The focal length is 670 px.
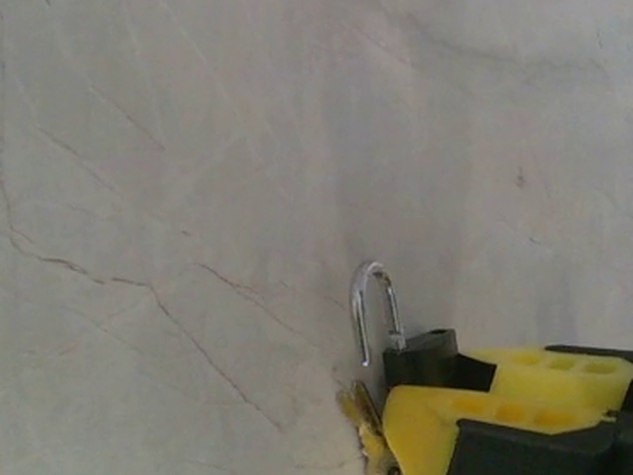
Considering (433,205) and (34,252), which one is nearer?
(34,252)

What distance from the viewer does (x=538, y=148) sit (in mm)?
287

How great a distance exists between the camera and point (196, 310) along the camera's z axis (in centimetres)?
18.2

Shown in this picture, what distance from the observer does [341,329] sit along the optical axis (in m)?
0.21

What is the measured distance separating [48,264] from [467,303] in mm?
154

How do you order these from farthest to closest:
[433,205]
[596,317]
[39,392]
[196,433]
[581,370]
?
[596,317], [433,205], [581,370], [196,433], [39,392]

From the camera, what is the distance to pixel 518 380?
0.710 ft

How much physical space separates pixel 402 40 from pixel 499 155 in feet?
0.21

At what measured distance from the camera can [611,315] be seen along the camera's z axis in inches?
12.54

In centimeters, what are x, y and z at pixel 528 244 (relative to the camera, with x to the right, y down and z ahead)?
(8.8, 0.3, 27.9)

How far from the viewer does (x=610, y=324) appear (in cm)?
31.7

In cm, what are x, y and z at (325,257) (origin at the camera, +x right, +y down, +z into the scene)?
(0.3, 0.6, 21.1)

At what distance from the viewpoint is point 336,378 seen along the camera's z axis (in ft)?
0.69

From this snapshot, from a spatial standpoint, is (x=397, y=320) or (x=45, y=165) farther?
(x=397, y=320)

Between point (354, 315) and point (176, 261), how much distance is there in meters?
0.07

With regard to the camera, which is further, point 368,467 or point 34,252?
point 368,467

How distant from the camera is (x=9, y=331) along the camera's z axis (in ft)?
0.50

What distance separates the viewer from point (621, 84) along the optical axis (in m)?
0.33

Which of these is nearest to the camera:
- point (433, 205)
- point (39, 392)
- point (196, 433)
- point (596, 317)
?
point (39, 392)

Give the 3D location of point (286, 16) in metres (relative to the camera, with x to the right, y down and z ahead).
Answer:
(-0.009, -0.069, 0.205)

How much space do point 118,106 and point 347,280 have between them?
0.09m

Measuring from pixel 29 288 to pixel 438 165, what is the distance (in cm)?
14.8

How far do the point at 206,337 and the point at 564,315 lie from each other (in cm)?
17.6
